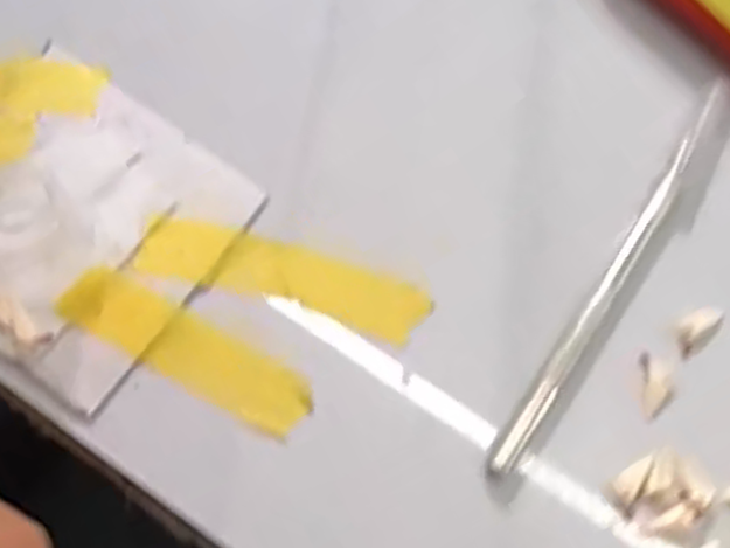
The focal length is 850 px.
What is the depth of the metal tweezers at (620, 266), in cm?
27.1
